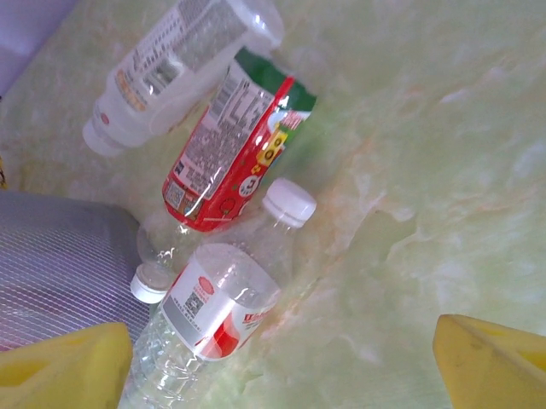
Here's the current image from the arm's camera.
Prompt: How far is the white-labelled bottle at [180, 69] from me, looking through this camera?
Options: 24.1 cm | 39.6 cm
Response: 24.1 cm

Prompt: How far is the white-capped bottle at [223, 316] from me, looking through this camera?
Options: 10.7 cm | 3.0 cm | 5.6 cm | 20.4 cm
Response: 20.4 cm

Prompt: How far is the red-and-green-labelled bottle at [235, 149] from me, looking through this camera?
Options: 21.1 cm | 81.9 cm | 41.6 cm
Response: 21.1 cm

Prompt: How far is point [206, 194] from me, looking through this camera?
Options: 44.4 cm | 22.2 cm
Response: 22.2 cm

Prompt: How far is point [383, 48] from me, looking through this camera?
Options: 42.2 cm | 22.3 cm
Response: 22.3 cm

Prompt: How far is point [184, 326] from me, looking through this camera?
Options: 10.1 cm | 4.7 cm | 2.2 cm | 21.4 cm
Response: 21.4 cm

